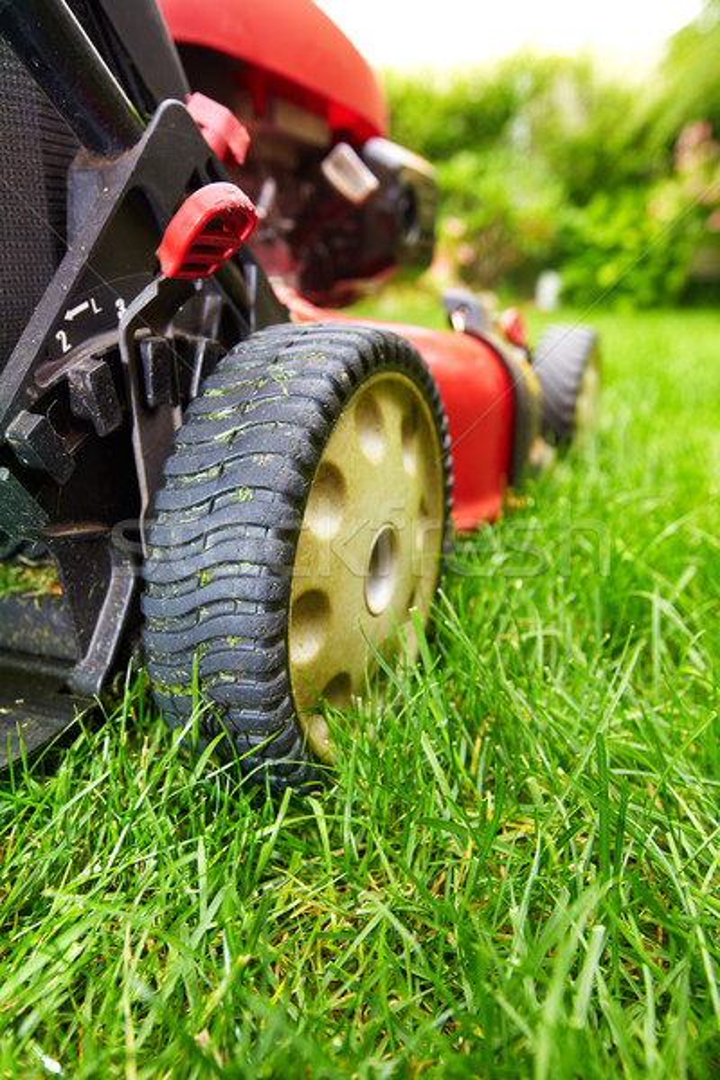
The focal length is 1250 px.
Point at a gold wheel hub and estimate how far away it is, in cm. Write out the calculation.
Pixel: (364, 546)
Edge pixels: (314, 747), (404, 377)
Span in the image = √((404 − 314)² + (747 − 377)²) = 381 px
Real span ≈ 16.6 cm
Distance = focal length × real span / span in the image = 1250 × 16.6 / 381 = 54.5 cm
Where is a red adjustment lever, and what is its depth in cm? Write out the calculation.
Pixel: (206, 231)
Edge pixels: (164, 274), (243, 193)
Span in the image = √((243 − 164)² + (274 − 193)²) = 113 px
Real span ≈ 4.4 cm
Distance = focal length × real span / span in the image = 1250 × 4.4 / 113 = 48.7 cm
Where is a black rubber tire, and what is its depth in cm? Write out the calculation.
Pixel: (254, 530)
Edge pixels: (204, 738), (305, 324)
Span in the image = √((305 − 204)² + (738 − 324)²) = 426 px
Real span ≈ 16.3 cm
Distance = focal length × real span / span in the image = 1250 × 16.3 / 426 = 47.8 cm
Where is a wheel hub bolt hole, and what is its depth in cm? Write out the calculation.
Pixel: (382, 571)
Edge pixels: (375, 614), (389, 526)
Span in the image = √((389 − 375)² + (614 − 526)²) = 89 px
Real span ≈ 4.1 cm
Distance = focal length × real span / span in the image = 1250 × 4.1 / 89 = 57.6 cm
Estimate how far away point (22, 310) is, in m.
0.48
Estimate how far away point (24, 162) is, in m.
0.48
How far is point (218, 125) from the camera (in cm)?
55.9
